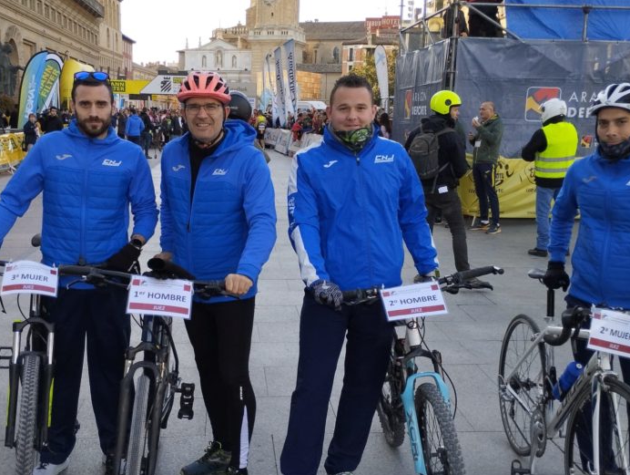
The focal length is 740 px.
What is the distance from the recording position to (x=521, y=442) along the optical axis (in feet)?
13.1

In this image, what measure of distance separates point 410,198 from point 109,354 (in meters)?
1.59

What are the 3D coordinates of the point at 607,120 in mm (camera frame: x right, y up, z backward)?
(1223, 486, -3211)

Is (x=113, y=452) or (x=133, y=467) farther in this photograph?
(x=113, y=452)

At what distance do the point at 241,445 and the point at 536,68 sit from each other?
1081 centimetres

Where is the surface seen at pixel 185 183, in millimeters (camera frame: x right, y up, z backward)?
(-594, 245, -3368)

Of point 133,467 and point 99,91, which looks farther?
point 99,91

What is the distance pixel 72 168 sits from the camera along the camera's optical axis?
335cm

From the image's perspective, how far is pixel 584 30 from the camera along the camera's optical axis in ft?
41.7

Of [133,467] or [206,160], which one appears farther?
[206,160]

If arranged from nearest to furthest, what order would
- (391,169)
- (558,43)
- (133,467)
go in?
1. (133,467)
2. (391,169)
3. (558,43)

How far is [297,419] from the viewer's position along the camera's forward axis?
329cm

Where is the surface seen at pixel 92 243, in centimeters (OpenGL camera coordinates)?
(-103, -3, -338)

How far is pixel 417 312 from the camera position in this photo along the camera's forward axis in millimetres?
3041

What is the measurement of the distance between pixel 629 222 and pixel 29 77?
1685cm

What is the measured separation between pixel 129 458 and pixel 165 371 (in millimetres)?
518

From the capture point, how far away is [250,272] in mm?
3045

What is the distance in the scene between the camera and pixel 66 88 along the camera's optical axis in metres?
24.9

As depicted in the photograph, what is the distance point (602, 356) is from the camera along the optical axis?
3.10 m

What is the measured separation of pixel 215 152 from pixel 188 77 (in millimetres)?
347

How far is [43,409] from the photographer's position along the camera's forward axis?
318 cm

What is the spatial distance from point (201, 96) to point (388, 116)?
45.1 feet

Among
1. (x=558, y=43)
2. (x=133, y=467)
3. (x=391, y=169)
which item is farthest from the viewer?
(x=558, y=43)
